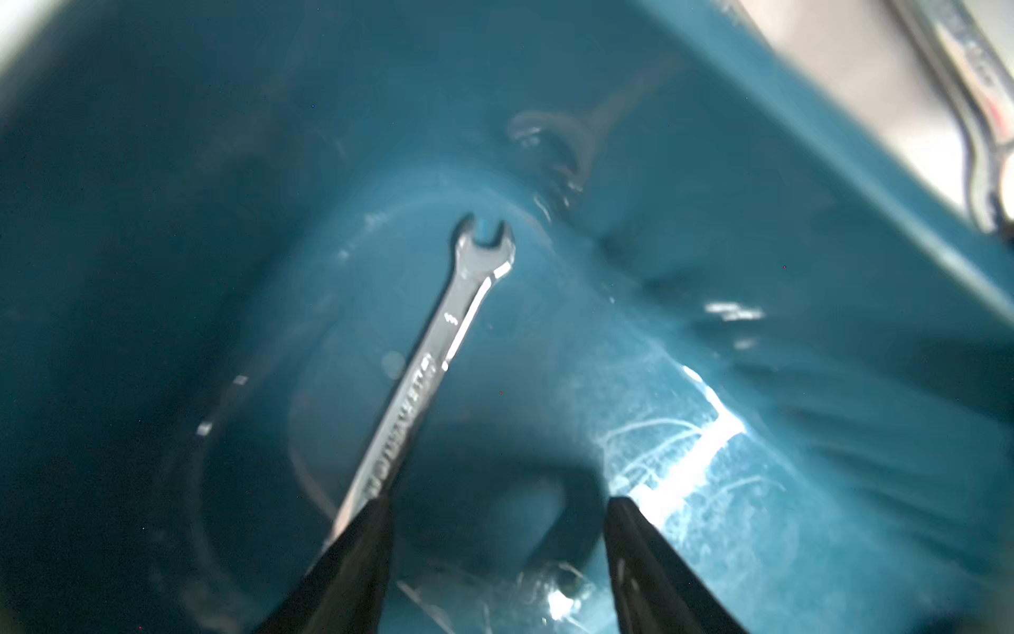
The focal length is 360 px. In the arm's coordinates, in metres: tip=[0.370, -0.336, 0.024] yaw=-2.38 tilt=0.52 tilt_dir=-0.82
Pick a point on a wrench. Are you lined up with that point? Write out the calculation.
Wrench: at (484, 265)
Where the gripper would land: (503, 511)
Error right in the picture: about -0.005 m
Error up in the picture: about 0.063 m
Picture right, in the arm's axes = (cos(yaw), sin(yaw)) = (cos(-2.38), sin(-2.38)) = (-0.724, -0.690)
Picture up, in the arm's axes = (-sin(yaw), cos(yaw)) = (0.690, -0.724)
Move = error right * picture right + error up * picture up = -0.005 * (-0.724, -0.690) + 0.063 * (0.690, -0.724) = (0.047, -0.042) m
New position = tip + move = (0.370, -0.336) + (0.047, -0.042) = (0.417, -0.378) m
Length of the move = sqrt(0.047^2 + (-0.042)^2) = 0.063 m
Lined up (within 0.02 m)? 0.063 >= 0.02, so no
